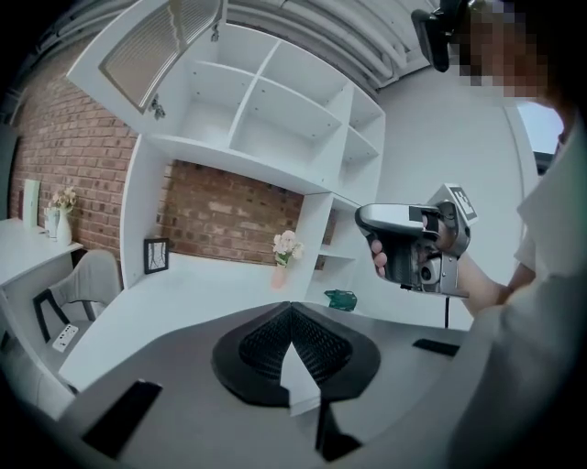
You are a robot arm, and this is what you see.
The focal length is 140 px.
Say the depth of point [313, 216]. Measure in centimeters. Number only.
64
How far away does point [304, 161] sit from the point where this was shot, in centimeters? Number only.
70
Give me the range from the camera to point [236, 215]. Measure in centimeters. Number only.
69
